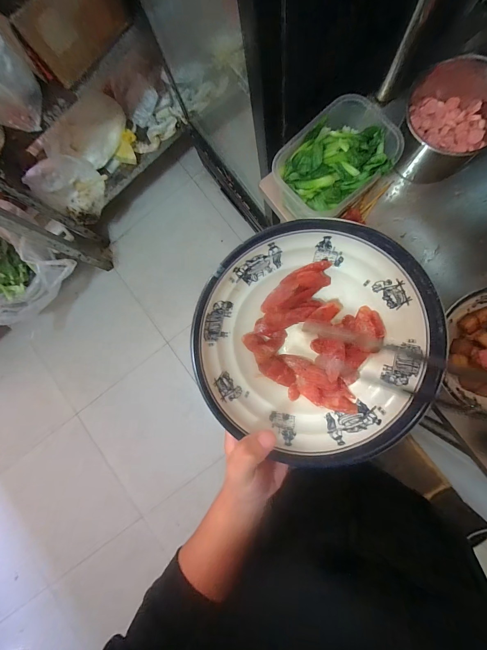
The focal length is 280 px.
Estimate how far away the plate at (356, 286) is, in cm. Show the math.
Edge pixels: (190, 342), (446, 342)
Actual span ≈ 24.0 cm
Apparent span = 446 - 190 = 256 px
Distance = focal length × actual span / apparent span = 280 × 24.0 / 256 = 26.2 cm
